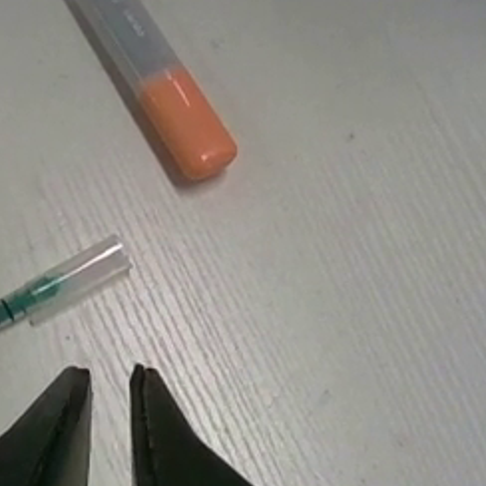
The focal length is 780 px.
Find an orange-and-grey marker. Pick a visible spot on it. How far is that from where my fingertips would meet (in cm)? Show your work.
Where the fingertips would meet: pixel (110, 387), depth ≈ 14.9 cm
Orange-and-grey marker: pixel (176, 108), depth ≈ 30.6 cm
Forward = object depth - fingertip depth = 30.6 - 14.9 = 15.7 cm
Right of the fingertips ≈ 1.9 cm
Down from the fingertips ≈ -9.2 cm
Straight-line distance = √(forward² + right² + down²) = √(15.7² + 1.9² + (-9.2)²) = 18.3 cm
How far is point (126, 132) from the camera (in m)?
0.319
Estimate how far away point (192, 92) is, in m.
0.309
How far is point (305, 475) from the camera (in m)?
0.289
